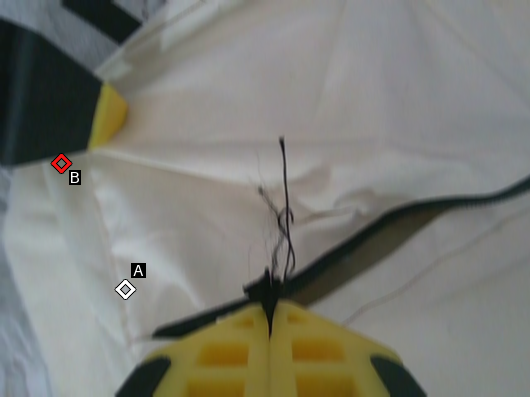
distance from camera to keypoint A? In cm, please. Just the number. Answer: 18.5
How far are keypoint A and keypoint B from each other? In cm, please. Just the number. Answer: 9.3
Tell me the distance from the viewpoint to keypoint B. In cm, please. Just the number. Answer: 20.6
